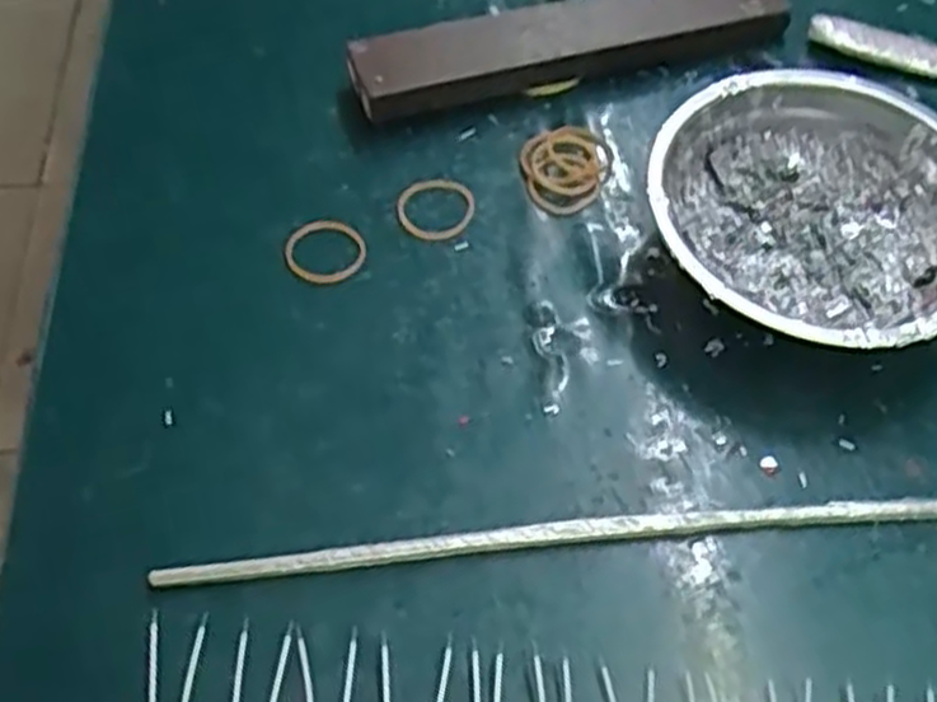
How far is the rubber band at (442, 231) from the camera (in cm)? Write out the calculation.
Opposite edges: (395, 209), (475, 209)
Physical span ≈ 3.2 cm
Span in pixels = 475 − 395 = 80 px
Focal length ≈ 1000 px
Distance = focal length × physical span ÷ span in pixels = 1000 × 3.2 ÷ 80 = 40.0 cm
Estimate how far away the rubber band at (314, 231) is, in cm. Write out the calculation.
Opposite edges: (283, 252), (367, 252)
Physical span ≈ 3.2 cm
Span in pixels = 367 − 283 = 84 px
Distance = focal length × physical span ÷ span in pixels = 1000 × 3.2 ÷ 84 = 38.1 cm
